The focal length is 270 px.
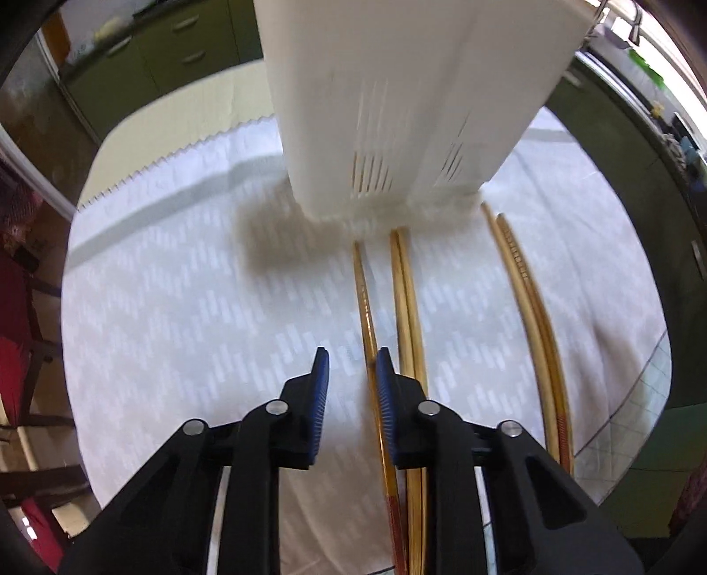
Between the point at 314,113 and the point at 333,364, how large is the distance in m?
0.119

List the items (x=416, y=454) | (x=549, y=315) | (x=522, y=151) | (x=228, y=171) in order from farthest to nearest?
(x=522, y=151)
(x=228, y=171)
(x=549, y=315)
(x=416, y=454)

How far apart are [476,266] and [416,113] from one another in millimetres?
104

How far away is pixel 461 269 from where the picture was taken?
0.160 metres

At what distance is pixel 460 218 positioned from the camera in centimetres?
17.2

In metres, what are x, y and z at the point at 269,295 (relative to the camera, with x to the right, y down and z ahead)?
(-0.046, 0.003, 0.149)

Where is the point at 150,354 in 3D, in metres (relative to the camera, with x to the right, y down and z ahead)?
(-0.126, 0.040, 0.134)

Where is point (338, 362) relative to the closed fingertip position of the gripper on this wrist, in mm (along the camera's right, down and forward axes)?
(-6, 3, 10)

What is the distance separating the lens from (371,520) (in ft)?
0.368

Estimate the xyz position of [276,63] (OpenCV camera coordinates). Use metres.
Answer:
(-0.025, -0.075, 0.064)

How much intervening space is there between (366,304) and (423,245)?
53mm

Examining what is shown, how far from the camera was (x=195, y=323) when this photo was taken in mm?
142

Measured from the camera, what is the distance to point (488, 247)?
0.167m

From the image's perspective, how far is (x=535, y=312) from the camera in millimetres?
152

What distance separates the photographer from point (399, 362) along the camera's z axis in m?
0.142

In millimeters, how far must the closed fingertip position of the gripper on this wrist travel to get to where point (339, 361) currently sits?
12

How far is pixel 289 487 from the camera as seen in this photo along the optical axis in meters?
0.117

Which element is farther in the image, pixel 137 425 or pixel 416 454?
pixel 137 425

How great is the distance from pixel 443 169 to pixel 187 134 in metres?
0.229

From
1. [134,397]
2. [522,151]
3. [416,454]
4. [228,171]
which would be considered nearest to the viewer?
[416,454]

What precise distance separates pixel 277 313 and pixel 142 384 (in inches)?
4.14

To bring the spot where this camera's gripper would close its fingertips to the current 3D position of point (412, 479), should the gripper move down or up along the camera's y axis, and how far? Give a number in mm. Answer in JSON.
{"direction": "down", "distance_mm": 69}

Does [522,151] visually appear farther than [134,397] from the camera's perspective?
Yes

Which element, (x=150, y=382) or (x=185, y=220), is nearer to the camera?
(x=150, y=382)

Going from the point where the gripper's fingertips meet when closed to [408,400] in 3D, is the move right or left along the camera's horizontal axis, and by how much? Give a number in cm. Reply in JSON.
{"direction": "right", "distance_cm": 2.0}

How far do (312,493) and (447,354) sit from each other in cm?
11.0

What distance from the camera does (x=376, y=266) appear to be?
15.8 centimetres
